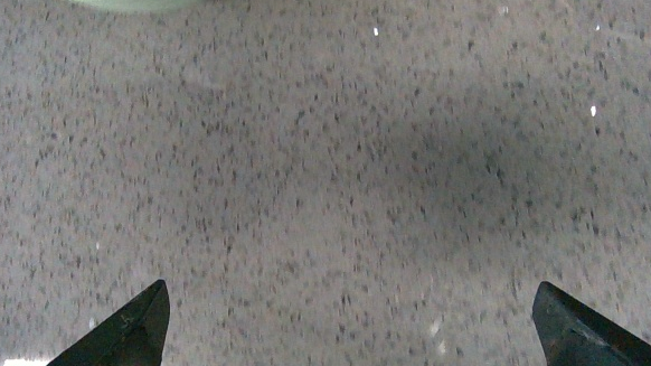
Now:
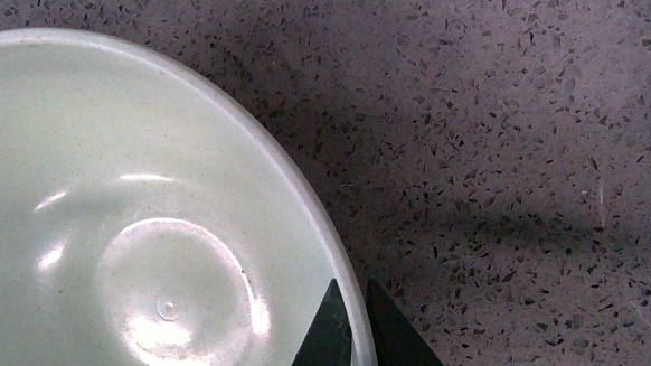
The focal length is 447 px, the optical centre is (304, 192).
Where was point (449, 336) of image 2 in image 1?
out of view
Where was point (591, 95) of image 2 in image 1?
out of view
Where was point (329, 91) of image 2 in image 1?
out of view
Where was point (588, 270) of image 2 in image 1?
out of view
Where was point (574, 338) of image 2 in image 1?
out of view
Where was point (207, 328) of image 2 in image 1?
out of view
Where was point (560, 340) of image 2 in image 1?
out of view
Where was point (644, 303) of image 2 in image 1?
out of view
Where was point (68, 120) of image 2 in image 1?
out of view
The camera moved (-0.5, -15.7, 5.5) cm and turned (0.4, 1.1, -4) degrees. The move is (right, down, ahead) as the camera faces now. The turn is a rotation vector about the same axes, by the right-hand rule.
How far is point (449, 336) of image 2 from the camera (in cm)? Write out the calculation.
Same point in image 1: out of view, so can't triangulate
Depth by eye ≈ 12.7 cm
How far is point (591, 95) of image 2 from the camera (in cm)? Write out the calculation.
Same point in image 1: out of view, so can't triangulate
Depth by eye ≈ 12.4 cm
